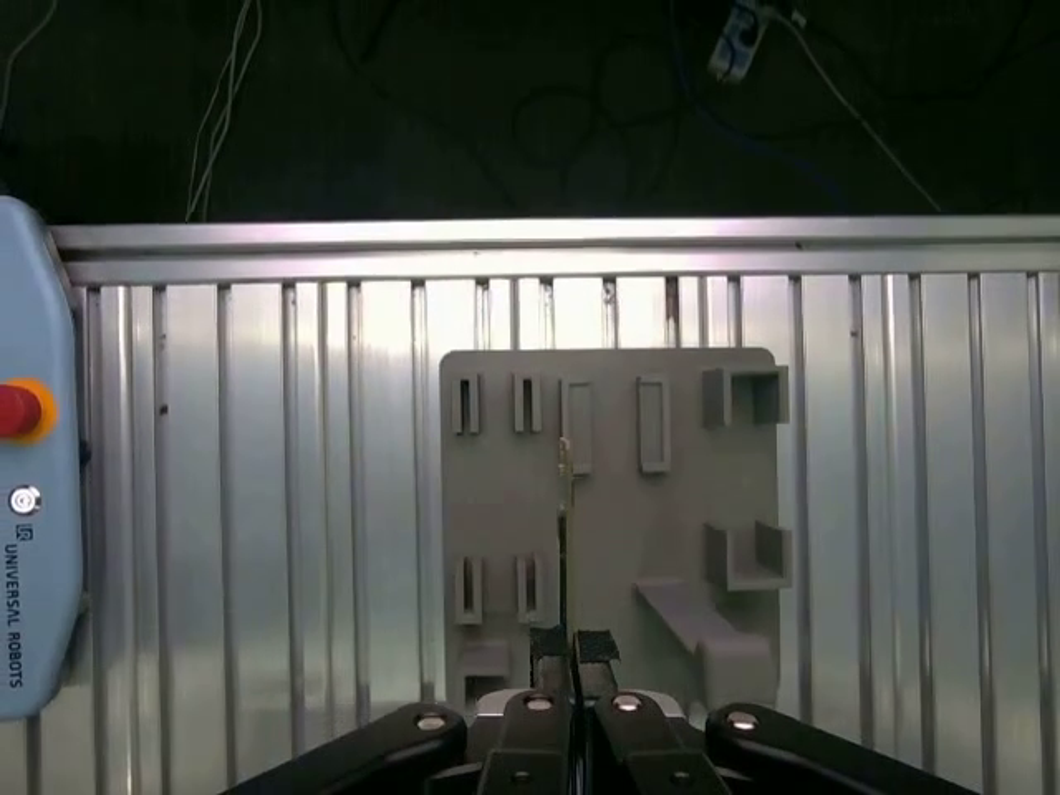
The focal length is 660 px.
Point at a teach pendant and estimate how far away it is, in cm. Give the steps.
Location: (33, 530)
Edges: (42, 224), (42, 709)
Span in the image = 709 - 224 = 485 px
True span ~ 27.7 cm
Depth = focal length * true span / span in the image = 660 * 27.7 / 485 = 37.7 cm
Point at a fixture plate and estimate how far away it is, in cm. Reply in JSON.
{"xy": [663, 499], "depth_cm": 40.3}
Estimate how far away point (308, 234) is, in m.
0.404
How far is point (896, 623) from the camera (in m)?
0.415
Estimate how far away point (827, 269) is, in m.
0.418
